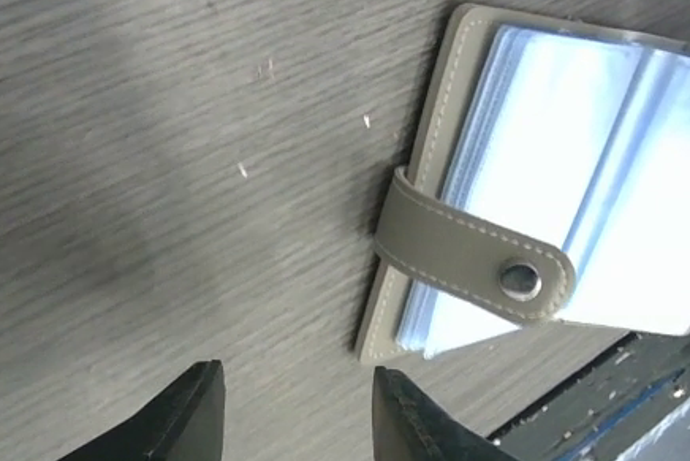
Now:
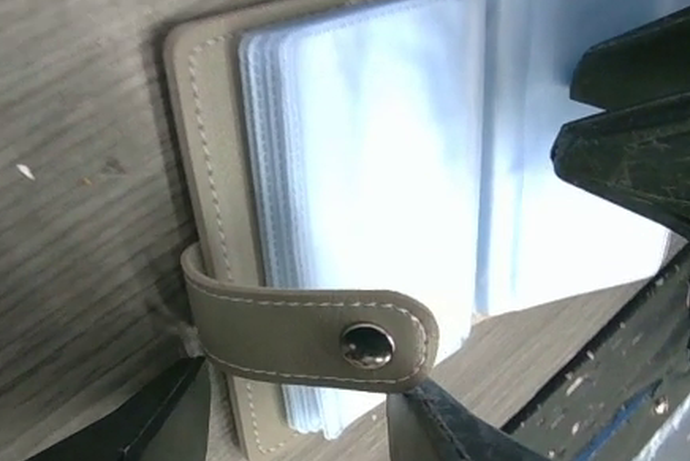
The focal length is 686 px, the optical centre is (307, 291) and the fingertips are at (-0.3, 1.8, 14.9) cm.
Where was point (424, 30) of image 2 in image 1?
[600, 67]
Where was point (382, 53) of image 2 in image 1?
[574, 70]
